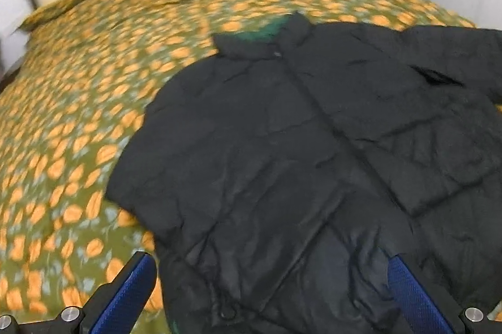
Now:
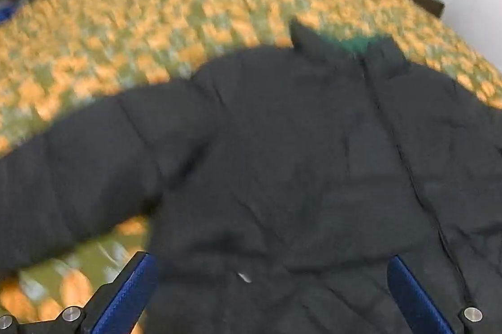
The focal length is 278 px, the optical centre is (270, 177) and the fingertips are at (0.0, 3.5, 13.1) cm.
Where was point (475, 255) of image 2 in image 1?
[386, 154]
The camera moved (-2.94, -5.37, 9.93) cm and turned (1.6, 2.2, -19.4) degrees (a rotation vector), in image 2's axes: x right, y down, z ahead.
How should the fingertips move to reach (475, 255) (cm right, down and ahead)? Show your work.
Same point in image 1: (386, 154)
Lens distortion: too large to triangulate
Depth ≈ 21.2 cm
Right of the camera ≈ 20.4 cm
Down from the camera ≈ 7.8 cm
Offset = (right, down, depth) - fingertips = (20.4, 7.8, 21.2) - (0.0, 3.5, 13.1) = (20.4, 4.3, 8.1) cm
Between the fingers? no
